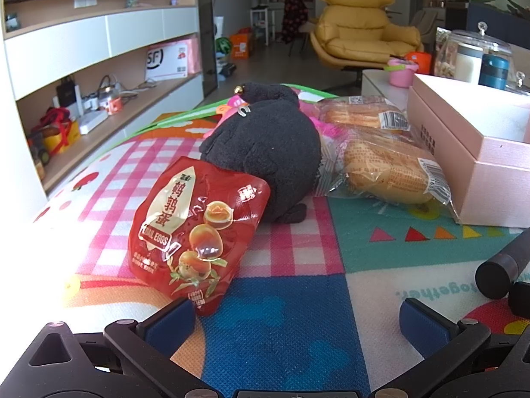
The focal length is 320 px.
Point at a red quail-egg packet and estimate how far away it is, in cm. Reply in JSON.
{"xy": [195, 233], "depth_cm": 15.8}
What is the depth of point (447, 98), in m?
0.327
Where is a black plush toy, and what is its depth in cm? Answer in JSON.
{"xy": [269, 151], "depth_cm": 17.3}
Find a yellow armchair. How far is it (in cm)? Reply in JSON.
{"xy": [360, 26], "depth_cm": 210.4}
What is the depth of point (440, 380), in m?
0.063
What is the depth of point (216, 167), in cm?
17.4
